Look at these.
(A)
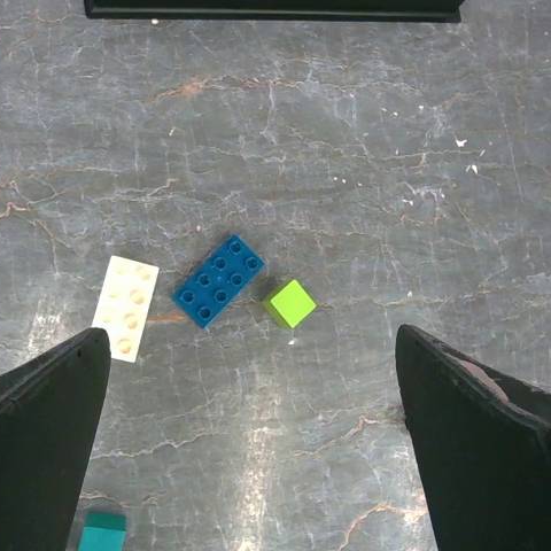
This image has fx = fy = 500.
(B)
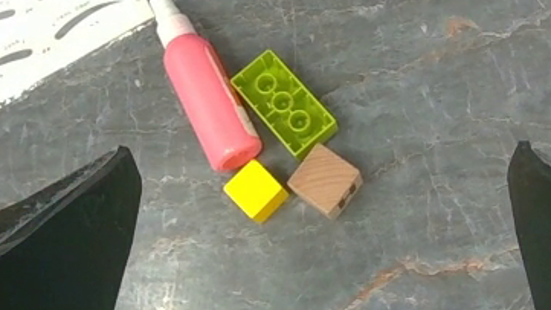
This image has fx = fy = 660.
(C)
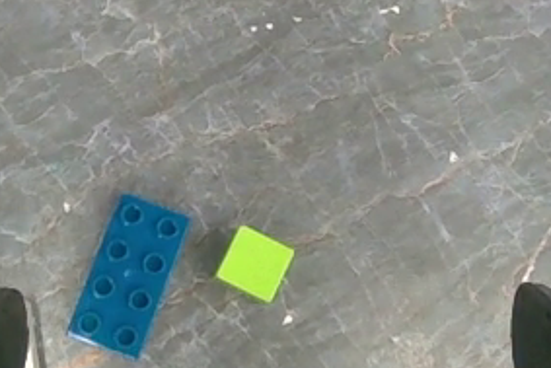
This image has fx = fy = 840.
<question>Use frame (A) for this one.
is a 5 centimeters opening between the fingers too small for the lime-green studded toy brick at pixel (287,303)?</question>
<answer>No</answer>
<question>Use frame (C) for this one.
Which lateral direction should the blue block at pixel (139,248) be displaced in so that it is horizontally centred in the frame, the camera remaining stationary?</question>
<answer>Right</answer>
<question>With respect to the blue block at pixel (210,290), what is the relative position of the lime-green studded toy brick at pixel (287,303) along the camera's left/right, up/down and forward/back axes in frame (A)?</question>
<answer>Right 5.3 centimeters / down 0.9 centimeters / back 0.2 centimeters</answer>
